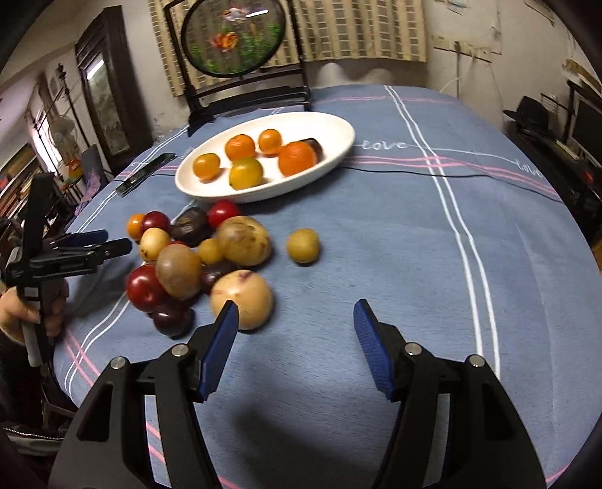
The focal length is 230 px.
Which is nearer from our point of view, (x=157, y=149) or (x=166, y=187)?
(x=166, y=187)

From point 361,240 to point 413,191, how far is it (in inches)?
3.54

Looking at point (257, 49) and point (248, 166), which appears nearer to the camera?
point (248, 166)

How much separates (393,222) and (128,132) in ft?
5.929

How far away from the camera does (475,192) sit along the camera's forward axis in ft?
0.630

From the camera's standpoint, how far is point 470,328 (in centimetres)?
11.2

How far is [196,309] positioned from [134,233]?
152 millimetres

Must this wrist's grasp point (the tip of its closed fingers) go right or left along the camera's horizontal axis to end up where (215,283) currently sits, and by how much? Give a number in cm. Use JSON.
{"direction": "left", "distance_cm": 6.1}

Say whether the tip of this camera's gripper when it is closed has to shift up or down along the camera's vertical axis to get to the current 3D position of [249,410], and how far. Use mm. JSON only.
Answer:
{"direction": "down", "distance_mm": 60}

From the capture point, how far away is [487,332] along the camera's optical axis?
4.12 inches

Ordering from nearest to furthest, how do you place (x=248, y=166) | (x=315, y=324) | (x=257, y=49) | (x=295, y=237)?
(x=315, y=324)
(x=295, y=237)
(x=248, y=166)
(x=257, y=49)

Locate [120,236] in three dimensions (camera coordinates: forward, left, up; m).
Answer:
(0.269, 0.263, 0.013)

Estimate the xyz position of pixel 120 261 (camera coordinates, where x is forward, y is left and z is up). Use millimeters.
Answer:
(227, 221, -20)

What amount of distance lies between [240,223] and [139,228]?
156mm

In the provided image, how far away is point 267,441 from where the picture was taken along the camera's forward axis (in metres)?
0.093

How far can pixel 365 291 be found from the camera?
0.153 metres

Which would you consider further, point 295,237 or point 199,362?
point 295,237

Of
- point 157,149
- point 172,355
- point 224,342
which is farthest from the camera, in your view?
point 157,149

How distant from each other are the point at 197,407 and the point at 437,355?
151mm

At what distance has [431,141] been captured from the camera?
0.901ft

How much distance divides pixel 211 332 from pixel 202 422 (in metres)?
0.077

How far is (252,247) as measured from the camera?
0.169 metres

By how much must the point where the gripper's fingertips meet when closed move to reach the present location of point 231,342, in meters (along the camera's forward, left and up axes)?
(-0.029, 0.033, -0.010)

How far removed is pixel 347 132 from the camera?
0.906ft

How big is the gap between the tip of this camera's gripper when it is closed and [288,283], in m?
0.042

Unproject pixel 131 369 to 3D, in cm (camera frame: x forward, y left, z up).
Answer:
(5.9, 6.1, -4.6)

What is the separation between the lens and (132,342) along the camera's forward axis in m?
0.148
